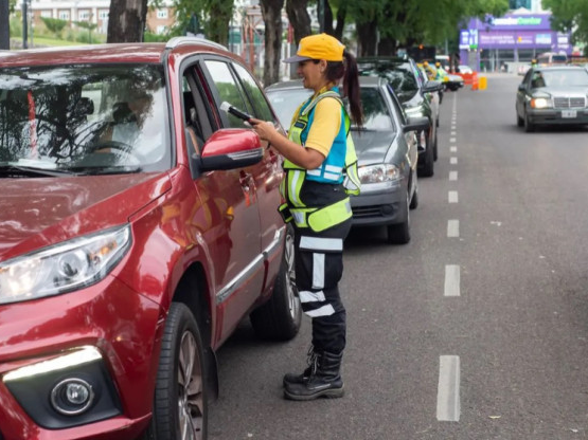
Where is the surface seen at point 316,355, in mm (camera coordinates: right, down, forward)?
(114, 699, 5985)

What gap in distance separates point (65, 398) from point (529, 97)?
2381 cm

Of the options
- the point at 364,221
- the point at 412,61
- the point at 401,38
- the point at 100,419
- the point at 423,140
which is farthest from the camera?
the point at 401,38

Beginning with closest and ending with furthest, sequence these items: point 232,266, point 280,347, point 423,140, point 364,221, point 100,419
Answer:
point 100,419 < point 232,266 < point 280,347 < point 364,221 < point 423,140

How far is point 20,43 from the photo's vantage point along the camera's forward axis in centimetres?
7028

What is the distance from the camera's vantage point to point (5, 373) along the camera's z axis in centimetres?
365

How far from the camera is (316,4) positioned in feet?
135

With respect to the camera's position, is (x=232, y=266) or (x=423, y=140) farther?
(x=423, y=140)

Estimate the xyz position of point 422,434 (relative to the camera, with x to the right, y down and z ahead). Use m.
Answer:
(0.58, 0.97, 5.30)

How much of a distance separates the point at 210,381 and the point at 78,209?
1163 mm

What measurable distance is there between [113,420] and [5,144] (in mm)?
1695

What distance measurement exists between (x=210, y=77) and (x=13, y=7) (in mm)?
64876

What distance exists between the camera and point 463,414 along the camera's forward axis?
221 inches

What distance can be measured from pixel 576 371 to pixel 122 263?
324 cm

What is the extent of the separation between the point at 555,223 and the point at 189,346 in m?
8.14

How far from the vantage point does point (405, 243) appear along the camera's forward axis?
1096 centimetres

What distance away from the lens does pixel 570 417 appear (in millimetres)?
5523

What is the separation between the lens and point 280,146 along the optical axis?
5.45 metres

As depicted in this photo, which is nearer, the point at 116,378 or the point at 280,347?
the point at 116,378

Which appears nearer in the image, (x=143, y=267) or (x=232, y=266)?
(x=143, y=267)

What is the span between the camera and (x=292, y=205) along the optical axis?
580 cm

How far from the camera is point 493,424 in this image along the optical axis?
5.43 m

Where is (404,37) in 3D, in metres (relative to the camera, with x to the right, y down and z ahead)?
(4.16, -6.90, 44.13)
